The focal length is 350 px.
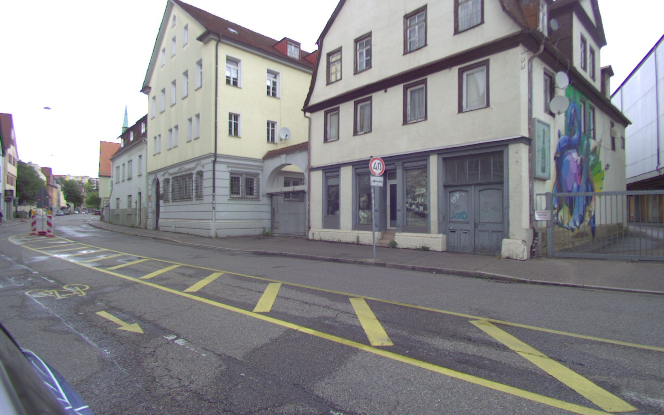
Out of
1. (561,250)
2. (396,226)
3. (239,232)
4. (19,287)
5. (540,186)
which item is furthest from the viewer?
(239,232)

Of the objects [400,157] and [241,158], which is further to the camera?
[241,158]

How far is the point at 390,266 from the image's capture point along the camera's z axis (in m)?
9.99

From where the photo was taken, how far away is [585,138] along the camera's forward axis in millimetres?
15006

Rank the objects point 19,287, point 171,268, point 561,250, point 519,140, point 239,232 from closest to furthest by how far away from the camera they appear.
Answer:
1. point 19,287
2. point 171,268
3. point 519,140
4. point 561,250
5. point 239,232

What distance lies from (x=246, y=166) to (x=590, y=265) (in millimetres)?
16724

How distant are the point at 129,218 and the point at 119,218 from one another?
4696 mm

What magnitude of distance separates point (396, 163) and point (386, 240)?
3086 mm

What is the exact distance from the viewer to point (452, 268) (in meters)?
9.10

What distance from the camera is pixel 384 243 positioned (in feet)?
46.5

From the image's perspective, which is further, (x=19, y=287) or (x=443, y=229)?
(x=443, y=229)

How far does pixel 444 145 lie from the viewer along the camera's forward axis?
1235 cm

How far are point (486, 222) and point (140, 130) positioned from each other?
33.3m

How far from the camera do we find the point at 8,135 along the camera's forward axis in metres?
46.2

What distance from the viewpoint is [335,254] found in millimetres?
12381

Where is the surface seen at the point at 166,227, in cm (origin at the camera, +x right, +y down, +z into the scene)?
(-1114, 145, 2399)

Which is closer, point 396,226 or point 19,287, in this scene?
point 19,287

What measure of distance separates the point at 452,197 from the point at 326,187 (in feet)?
21.4

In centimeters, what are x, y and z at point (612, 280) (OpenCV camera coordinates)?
(630, 159, 762)

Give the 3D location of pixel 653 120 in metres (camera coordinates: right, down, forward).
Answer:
(30.60, -7.80, 32.37)

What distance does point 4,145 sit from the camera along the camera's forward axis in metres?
44.9

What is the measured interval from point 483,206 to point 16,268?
13.9 metres

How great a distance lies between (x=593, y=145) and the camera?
1584 centimetres
